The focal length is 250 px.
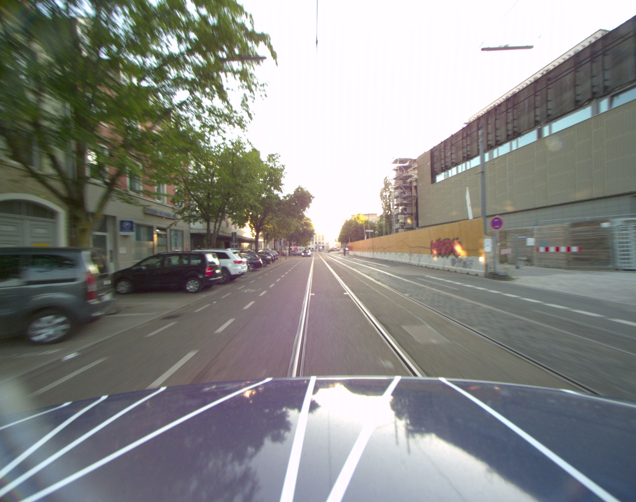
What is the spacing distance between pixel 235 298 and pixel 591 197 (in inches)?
1249

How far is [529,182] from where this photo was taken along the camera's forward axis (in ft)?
93.6

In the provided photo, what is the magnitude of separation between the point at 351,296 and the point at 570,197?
29.1 meters

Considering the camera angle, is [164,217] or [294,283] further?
[164,217]

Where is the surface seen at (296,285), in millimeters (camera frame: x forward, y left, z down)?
(11596, 995, 1613)

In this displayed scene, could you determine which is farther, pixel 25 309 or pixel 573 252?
pixel 573 252

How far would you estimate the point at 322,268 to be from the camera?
68.1 feet

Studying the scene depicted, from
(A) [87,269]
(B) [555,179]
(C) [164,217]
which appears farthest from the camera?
(B) [555,179]

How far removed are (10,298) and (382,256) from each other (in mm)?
30501

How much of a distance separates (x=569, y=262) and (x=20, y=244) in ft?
82.2

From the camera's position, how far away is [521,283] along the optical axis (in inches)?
437

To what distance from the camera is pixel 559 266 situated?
47.0 feet

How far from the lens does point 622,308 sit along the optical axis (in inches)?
274

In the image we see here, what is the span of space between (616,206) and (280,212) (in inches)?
1140

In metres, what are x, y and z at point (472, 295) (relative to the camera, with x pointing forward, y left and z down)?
(8.43, -5.16, 1.49)

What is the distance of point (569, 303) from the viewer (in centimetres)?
728

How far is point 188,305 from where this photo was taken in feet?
27.5

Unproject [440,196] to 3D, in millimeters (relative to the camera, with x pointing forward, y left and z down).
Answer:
(43602, -21135, -9471)

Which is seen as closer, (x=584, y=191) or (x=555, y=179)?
(x=584, y=191)

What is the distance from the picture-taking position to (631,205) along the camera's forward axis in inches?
822

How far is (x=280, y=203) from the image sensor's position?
24575 mm

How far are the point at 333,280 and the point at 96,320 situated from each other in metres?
9.54

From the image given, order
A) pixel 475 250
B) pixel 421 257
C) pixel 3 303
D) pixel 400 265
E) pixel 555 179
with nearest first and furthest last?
pixel 3 303 → pixel 475 250 → pixel 421 257 → pixel 400 265 → pixel 555 179
